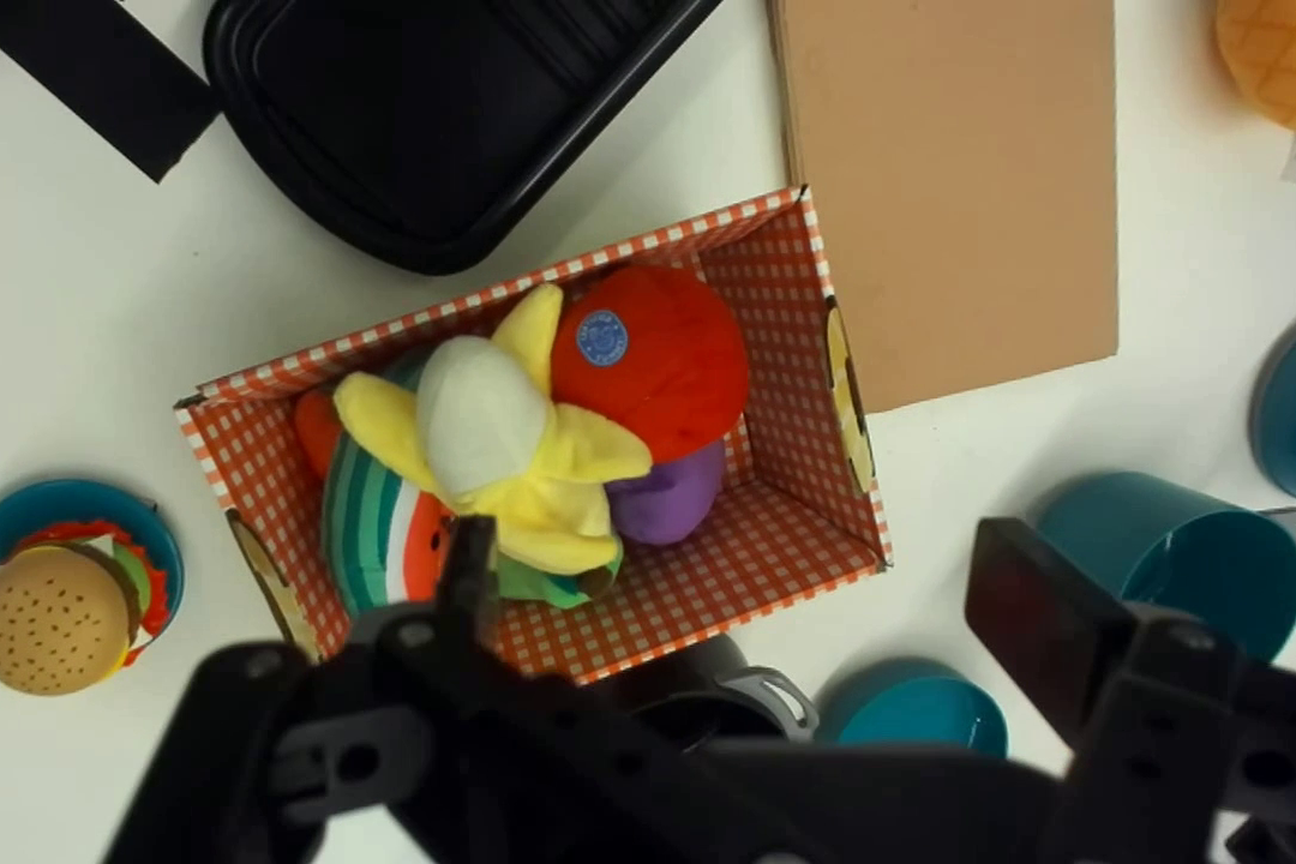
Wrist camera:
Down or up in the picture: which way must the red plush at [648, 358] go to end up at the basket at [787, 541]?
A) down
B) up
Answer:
A)
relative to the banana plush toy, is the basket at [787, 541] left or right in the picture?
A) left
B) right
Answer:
B)
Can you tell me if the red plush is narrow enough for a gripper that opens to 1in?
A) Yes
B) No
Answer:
B)
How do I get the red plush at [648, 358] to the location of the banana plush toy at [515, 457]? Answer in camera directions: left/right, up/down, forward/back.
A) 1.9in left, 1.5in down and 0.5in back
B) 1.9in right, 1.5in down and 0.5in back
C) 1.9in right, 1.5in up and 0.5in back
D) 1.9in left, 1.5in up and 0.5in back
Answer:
A)
